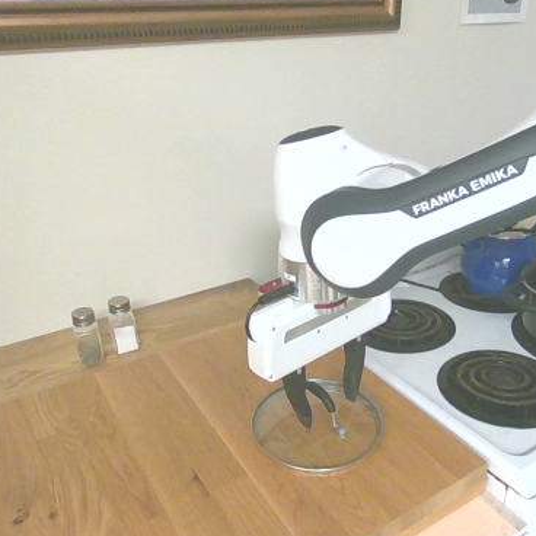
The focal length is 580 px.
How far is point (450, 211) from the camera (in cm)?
44.9
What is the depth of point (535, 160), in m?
0.418
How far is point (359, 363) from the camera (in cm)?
72.9
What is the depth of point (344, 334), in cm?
68.6
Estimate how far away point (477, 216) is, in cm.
44.4
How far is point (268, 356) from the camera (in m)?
0.617
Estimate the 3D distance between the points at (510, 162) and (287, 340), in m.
0.308
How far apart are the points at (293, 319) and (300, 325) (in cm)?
1.7
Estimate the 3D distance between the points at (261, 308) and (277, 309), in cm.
2.2
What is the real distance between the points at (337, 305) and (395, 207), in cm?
20.7
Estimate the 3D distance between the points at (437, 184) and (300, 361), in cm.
28.4
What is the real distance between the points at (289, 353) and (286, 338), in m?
0.017
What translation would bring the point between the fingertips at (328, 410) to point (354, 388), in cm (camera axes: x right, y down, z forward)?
3.4, -2.6, 0.9
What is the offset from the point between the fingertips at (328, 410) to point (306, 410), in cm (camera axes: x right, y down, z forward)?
-2.9, -1.1, -4.4
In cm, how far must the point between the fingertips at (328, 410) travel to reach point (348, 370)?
5.5
